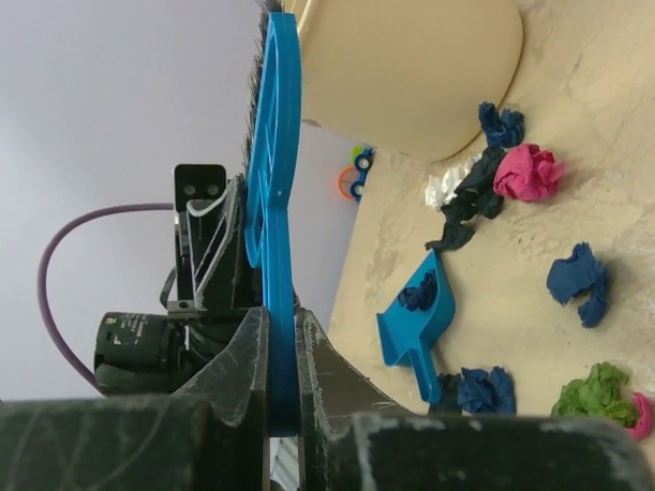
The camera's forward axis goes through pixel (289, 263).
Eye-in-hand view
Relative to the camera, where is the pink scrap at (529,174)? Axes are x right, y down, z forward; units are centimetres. (19.3, -7.2, 37.2)
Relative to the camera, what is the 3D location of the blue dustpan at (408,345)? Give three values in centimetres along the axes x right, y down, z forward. (13.5, 9.2, 52.5)
